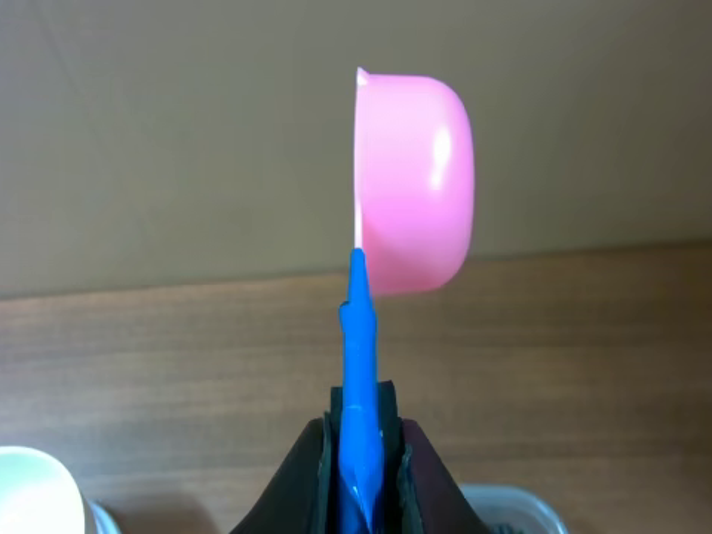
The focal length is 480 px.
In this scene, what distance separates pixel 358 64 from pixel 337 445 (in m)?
0.391

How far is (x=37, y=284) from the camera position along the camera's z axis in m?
0.593

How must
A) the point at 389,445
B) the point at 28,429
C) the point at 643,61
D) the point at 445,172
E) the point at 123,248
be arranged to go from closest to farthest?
the point at 389,445 < the point at 445,172 < the point at 643,61 < the point at 28,429 < the point at 123,248

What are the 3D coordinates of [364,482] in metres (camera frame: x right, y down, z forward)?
(0.001, 0.032, 0.072)

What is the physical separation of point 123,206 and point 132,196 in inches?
0.75

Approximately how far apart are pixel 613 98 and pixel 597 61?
0.046 m

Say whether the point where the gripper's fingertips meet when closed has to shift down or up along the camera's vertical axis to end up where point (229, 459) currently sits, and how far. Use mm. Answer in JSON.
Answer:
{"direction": "down", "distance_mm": 144}

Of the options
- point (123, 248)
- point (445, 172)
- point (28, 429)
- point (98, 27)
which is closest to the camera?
point (445, 172)

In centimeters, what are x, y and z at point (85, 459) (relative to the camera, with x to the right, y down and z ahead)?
(-25.6, 18.2, 45.6)

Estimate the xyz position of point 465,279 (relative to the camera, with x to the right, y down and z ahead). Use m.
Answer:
(0.131, 0.015, 0.577)

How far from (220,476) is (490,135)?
41.2 cm

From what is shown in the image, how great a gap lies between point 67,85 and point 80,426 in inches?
12.72

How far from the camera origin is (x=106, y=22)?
381 millimetres

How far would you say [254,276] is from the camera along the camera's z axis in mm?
601

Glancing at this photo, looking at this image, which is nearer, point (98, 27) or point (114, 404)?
point (98, 27)

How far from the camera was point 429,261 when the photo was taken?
140 millimetres

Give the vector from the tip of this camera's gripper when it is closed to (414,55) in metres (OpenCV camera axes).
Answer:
(0.049, -0.217, 0.317)

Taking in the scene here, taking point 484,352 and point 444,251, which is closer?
point 444,251

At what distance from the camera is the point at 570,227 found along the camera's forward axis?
0.570m

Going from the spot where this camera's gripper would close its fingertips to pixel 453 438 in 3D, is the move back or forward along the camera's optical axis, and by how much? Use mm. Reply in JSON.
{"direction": "forward", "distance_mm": 351}

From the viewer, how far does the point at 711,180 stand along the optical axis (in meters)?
0.527

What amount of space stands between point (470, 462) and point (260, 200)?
0.333m

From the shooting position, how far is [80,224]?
529 mm

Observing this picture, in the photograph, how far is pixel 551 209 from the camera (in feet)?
1.800

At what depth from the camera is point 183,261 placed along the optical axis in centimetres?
57.8

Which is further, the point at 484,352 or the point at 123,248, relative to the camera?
the point at 123,248

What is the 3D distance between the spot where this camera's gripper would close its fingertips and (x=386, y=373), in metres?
0.411
